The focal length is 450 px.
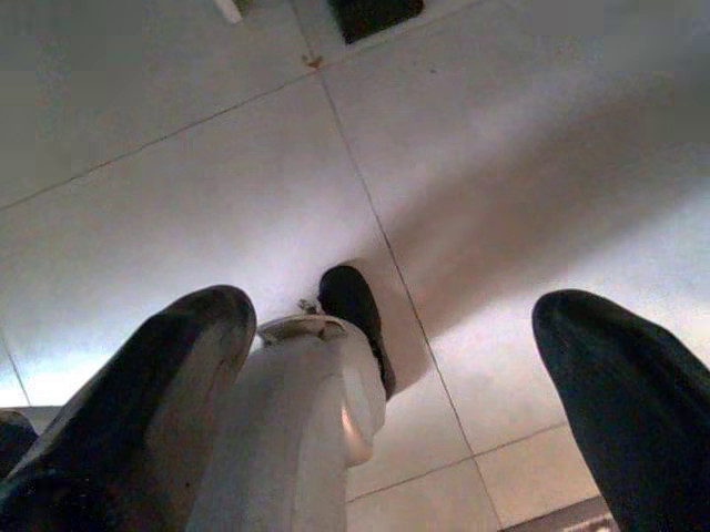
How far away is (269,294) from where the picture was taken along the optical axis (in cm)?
61.7

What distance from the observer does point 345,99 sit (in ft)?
1.95

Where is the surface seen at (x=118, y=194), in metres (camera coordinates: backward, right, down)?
(-0.621, -0.332, -0.095)

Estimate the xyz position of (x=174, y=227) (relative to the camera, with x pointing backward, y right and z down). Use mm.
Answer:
(-620, -252, -48)

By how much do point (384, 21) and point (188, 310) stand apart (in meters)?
0.60

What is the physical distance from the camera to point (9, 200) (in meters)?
0.63

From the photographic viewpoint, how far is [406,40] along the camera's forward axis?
0.58 meters

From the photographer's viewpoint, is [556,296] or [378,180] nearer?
[556,296]

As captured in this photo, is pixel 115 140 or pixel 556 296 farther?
pixel 115 140

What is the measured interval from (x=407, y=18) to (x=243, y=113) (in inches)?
9.82

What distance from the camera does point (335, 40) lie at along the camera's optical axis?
59.1 centimetres

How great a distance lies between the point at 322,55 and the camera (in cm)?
59.3

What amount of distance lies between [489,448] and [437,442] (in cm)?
7.1

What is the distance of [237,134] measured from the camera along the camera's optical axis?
1.991 ft

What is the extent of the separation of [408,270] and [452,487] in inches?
11.98

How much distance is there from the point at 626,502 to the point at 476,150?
1.816 ft

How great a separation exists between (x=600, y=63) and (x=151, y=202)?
61.9cm

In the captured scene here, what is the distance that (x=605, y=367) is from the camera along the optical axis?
75 mm

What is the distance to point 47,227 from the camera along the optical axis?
630 mm

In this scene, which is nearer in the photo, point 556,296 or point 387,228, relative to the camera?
point 556,296

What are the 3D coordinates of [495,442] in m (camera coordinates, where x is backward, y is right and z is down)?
(-0.613, 0.189, 0.246)
